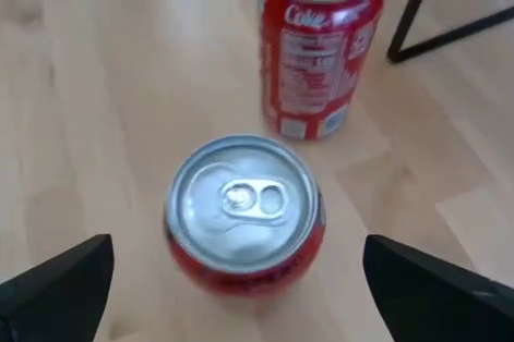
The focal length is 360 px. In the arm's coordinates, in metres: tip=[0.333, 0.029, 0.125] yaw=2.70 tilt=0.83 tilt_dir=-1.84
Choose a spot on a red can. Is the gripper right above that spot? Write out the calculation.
Red can: at (243, 212)
Where the gripper would land: (246, 271)
Gap right in the picture ≈ 0.000 m
Gap up in the picture ≈ 0.021 m
Picture right, in the arm's axes = (cos(yaw), sin(yaw)) = (cos(2.70), sin(2.70)) = (-0.904, 0.427)
Picture up, in the arm's axes = (-sin(yaw), cos(yaw)) = (-0.427, -0.904)
Move = gap right × picture right + gap up × picture up = 0.000 × (-0.904, 0.427) + 0.021 × (-0.427, -0.904) = (-0.009, -0.019) m
Target = tip + move = (0.333, 0.029) + (-0.009, -0.019) = (0.324, 0.010) m
Distance to move = √((-0.009)² + (-0.019)²) = 0.021 m
Lined up (within 0.02 m)? 0.021 ≥ 0.02, so no
